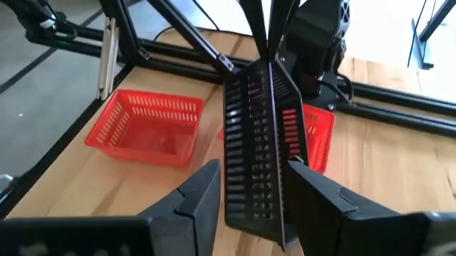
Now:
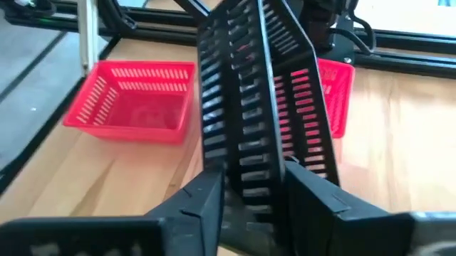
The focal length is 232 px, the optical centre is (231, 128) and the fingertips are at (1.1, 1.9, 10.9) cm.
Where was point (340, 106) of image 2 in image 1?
[324, 145]
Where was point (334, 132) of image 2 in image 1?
[318, 167]
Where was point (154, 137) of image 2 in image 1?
[164, 161]
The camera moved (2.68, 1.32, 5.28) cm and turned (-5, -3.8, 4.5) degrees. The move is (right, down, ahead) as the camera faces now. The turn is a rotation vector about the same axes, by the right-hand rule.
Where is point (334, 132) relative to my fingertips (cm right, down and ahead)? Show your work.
Match in image 1: (318, 167)
Lens distortion: small
With the camera's turn undone = (318, 167) rotated by (5, 3.8, -4.5) degrees = (337, 140)
Disparity in y = 140 − 132 = 8 px, too small to triangulate
Depth ≈ 26.9 cm
Right of the camera = (x − centre x) × depth ÷ focal length = (334 − 231) × 26.9 ÷ 232 = 11.9 cm
Down from the camera = (y − centre y) × depth ÷ focal length = (132 − 128) × 26.9 ÷ 232 = 0.5 cm
Offset = (right, down, depth) − fingertips = (11.9, 0.5, 26.9) − (1.1, 1.9, 10.9) = (10.8, -1.4, 16.0) cm
Would closing now pinch that exact spot? no
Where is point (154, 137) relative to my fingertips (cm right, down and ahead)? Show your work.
Match in image 1: (164, 161)
Lens distortion: small
With the camera's turn undone = (164, 161) rotated by (5, 3.8, -4.5) degrees = (183, 145)
Disparity in x = 183 − 154 = 29 px
Pixels from centre = 183 − 231 = -48 px
Depth = (focal length × move right − pixels from centre × move ahead) ÷ disparity = (232 × 2.68 − (-48) × 5.28) ÷ 29 = (621.76 − (-253.44)) ÷ 29 = 875.2 ÷ 29 = 30.2 cm
Right of the camera = (x − centre x) × depth ÷ focal length = (154 − 231) × 30.2 ÷ 232 = -10.0 cm
Down from the camera = (y − centre y) × depth ÷ focal length = (137 − 128) × 30.2 ÷ 232 = 1.2 cm
Offset = (right, down, depth) − fingertips = (-10.0, 1.2, 30.2) − (1.1, 1.9, 10.9) = (-11.1, -0.7, 19.3) cm
Would closing now pinch that exact spot? no
